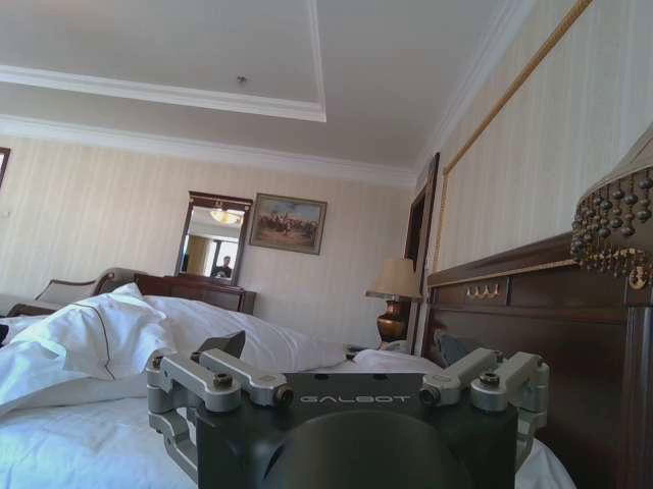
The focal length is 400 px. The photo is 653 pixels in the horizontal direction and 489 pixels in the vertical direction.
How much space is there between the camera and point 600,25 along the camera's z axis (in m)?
1.128

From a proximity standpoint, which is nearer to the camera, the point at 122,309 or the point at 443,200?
the point at 122,309

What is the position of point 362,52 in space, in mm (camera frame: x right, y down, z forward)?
(259, -1236, 2525)

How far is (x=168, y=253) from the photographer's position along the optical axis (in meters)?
4.474

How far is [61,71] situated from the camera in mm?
3635

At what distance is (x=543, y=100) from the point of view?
56.16 inches

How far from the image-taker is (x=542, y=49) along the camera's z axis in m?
1.477

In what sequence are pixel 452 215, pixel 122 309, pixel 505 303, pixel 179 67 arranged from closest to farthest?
pixel 122 309, pixel 505 303, pixel 452 215, pixel 179 67

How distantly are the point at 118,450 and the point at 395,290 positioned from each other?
7.559ft

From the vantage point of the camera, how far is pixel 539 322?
1.142m

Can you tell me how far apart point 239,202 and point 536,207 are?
3520 millimetres

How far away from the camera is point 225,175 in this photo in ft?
14.976

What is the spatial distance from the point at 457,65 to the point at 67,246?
14.508ft

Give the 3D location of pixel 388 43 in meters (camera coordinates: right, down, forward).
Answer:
(0.400, -1.231, 2.398)

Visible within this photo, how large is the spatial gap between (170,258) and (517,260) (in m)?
3.926

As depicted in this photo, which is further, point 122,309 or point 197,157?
point 197,157

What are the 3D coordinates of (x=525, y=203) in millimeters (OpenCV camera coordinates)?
(738, -158, 1438)

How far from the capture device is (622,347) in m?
0.794

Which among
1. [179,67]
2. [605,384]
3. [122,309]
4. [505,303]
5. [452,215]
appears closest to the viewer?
[605,384]

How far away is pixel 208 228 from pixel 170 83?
1557 millimetres

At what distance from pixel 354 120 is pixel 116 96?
87.39 inches

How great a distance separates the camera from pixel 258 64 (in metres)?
3.045

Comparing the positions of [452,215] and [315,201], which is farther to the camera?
[315,201]
